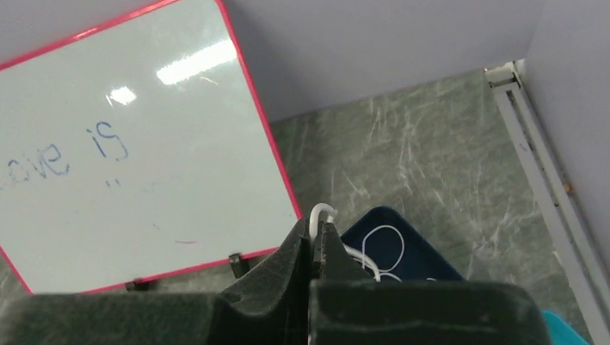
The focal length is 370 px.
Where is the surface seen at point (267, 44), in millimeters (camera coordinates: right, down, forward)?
(-44, -150, 445)

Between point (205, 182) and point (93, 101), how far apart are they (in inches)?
5.94

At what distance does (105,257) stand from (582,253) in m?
0.593

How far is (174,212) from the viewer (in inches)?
18.38

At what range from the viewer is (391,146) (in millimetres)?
510

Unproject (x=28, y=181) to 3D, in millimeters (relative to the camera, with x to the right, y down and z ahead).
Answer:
(-342, 12, 485)

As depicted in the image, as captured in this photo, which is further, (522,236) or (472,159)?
(472,159)

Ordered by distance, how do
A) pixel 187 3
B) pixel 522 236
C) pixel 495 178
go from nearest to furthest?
1. pixel 187 3
2. pixel 522 236
3. pixel 495 178

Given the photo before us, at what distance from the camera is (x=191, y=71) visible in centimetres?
40.5

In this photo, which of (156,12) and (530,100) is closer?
(156,12)

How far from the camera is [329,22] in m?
0.425

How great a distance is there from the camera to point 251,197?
0.443 meters

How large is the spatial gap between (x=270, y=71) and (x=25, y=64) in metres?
0.267

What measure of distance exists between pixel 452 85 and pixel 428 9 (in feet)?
0.451

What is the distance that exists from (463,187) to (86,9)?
46.0 cm

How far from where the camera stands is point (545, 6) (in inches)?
16.84

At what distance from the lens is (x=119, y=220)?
0.483m

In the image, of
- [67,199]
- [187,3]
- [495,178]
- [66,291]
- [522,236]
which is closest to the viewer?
[187,3]

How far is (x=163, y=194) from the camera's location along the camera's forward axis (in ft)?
1.511

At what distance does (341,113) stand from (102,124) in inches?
12.09

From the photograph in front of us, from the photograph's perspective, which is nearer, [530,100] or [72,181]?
[72,181]

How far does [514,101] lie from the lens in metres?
0.499

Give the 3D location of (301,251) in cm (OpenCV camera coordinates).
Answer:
(-0.1, 2.2, 10.6)
